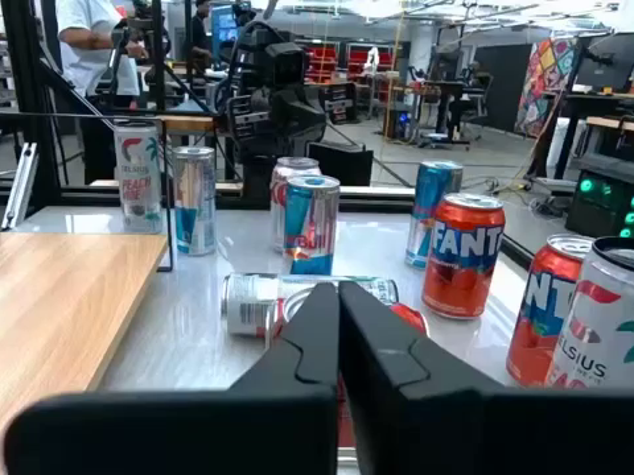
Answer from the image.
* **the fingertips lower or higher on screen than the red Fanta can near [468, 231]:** lower
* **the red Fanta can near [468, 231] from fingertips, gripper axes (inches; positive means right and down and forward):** (6, 3, 11)
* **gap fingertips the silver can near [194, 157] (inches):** 17
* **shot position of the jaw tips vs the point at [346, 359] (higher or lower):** higher
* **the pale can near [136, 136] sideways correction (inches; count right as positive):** -7
